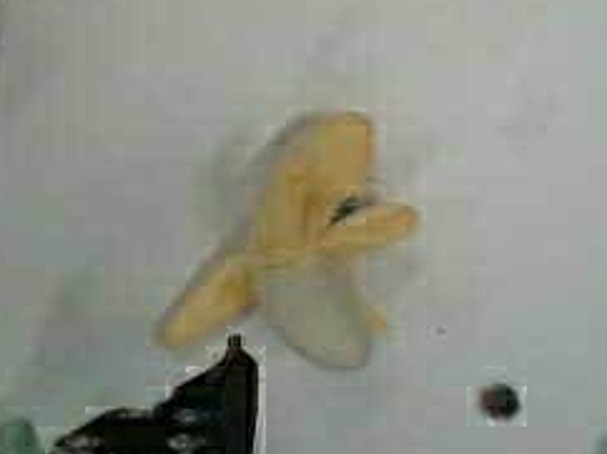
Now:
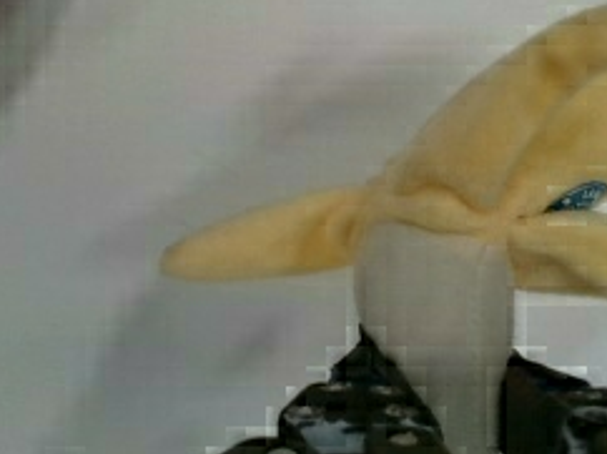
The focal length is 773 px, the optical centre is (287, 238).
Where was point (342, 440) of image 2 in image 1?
on the gripper
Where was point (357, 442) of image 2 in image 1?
on the gripper
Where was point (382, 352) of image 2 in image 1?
on the gripper
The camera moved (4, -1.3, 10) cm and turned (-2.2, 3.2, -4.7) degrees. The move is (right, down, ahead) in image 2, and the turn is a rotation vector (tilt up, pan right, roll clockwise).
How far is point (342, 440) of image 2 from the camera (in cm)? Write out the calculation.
In image 1: it moves with the camera, so can't triangulate
Depth ≈ 11.5 cm
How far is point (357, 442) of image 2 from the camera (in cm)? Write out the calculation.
In image 1: it moves with the camera, so can't triangulate
Depth ≈ 11.2 cm
